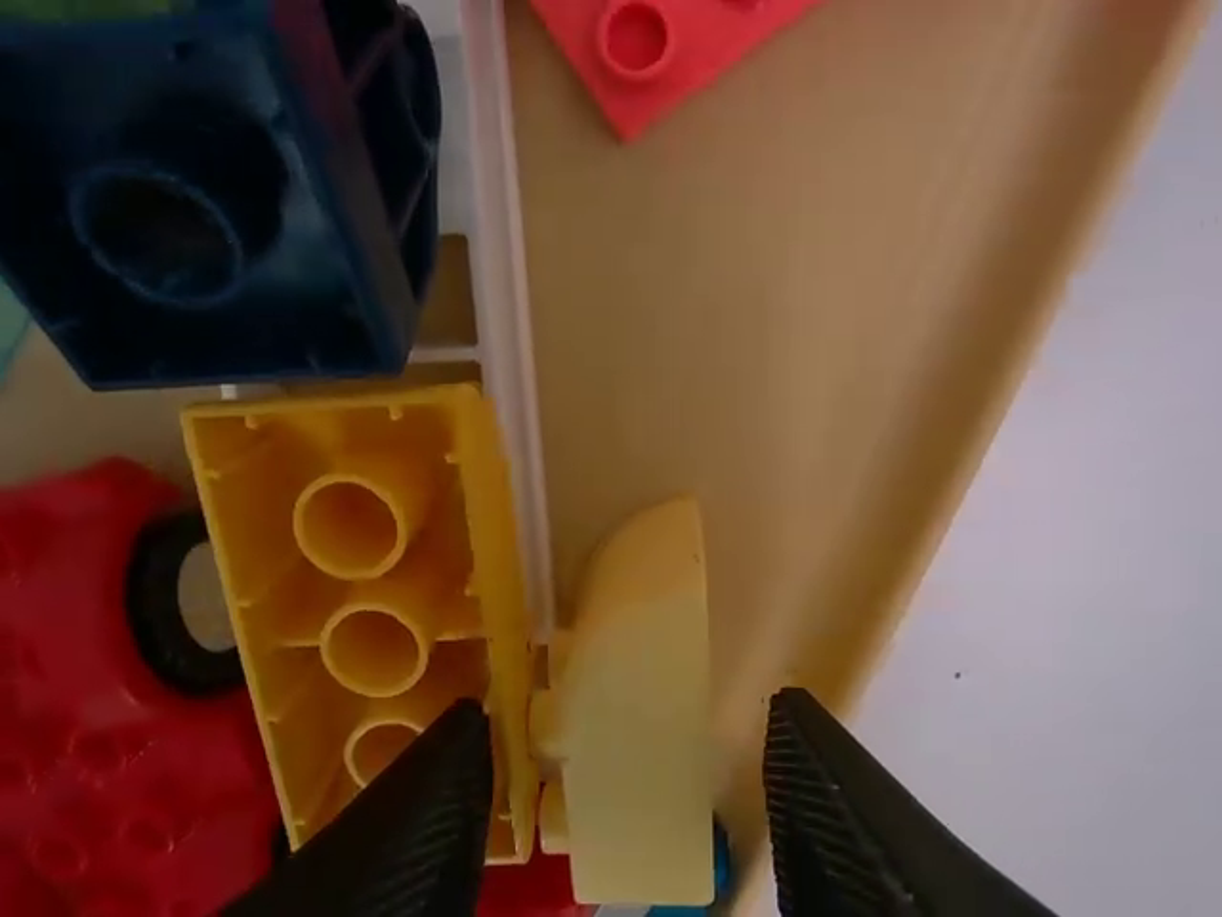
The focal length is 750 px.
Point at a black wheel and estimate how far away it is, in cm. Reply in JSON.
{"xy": [201, 669], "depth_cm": 10.7}
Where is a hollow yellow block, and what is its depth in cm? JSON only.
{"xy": [358, 511], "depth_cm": 8.7}
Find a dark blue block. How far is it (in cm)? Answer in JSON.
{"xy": [218, 170], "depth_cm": 5.8}
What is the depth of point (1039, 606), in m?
0.123
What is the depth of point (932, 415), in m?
0.110
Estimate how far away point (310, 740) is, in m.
0.093
